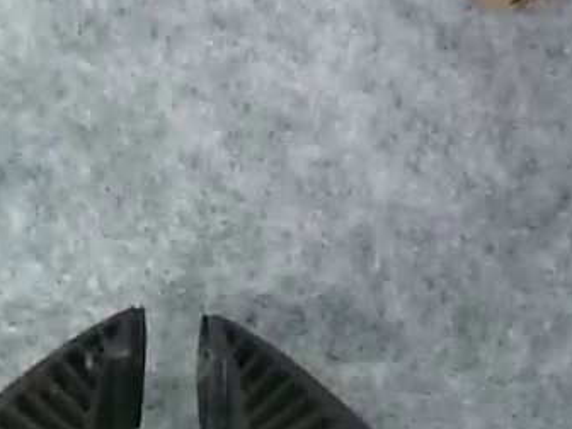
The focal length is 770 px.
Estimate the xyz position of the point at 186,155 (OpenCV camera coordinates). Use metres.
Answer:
(-0.019, -0.011, 0.148)

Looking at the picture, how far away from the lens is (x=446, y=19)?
16.2 cm

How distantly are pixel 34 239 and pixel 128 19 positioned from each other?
4.7cm

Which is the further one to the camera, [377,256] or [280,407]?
[377,256]

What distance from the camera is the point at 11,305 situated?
0.14 meters

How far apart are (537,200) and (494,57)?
31mm

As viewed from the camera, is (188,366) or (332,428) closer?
(332,428)

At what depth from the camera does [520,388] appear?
15.5 centimetres

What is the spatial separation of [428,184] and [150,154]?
5.6 centimetres

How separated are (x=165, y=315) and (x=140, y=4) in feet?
0.20

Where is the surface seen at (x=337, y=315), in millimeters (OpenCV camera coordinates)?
(10, 20, 150)

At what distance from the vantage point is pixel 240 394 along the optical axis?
11.3cm

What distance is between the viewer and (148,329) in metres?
0.14

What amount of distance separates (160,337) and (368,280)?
0.137ft

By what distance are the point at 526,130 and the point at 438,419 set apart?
0.06 metres

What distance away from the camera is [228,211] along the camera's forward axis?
149 mm

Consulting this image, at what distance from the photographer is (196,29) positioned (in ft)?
0.50

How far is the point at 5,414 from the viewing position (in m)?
0.10

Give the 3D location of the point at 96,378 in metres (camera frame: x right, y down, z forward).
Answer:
(-0.027, 0.024, 0.110)

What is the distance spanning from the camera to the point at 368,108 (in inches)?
6.15

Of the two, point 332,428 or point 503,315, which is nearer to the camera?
point 332,428
